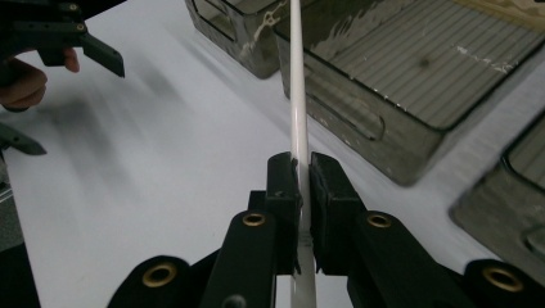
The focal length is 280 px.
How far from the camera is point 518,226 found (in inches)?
6.04

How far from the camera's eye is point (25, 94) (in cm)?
26.1

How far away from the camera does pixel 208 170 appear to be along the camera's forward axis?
253 mm

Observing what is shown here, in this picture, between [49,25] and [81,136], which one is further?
[81,136]

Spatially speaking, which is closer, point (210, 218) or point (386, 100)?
point (386, 100)

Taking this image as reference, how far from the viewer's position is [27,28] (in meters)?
0.22

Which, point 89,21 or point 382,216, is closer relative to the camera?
point 382,216

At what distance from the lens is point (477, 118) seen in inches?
8.12

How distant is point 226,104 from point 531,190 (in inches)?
9.63

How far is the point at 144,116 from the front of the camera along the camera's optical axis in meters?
0.30

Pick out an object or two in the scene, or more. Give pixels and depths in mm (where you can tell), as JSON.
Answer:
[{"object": "white tabletop", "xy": [161, 159], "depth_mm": 268}, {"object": "thin white chopstick", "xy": [297, 95]}]

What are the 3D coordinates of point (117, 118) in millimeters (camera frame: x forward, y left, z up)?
(306, 170, 39)

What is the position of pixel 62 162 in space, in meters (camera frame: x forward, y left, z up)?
(0.284, 0.215, -0.009)

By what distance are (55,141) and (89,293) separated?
0.18m

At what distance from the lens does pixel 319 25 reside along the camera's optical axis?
261mm

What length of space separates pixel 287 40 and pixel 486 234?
190 mm

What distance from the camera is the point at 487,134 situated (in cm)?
23.1

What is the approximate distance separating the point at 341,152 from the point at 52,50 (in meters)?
0.27
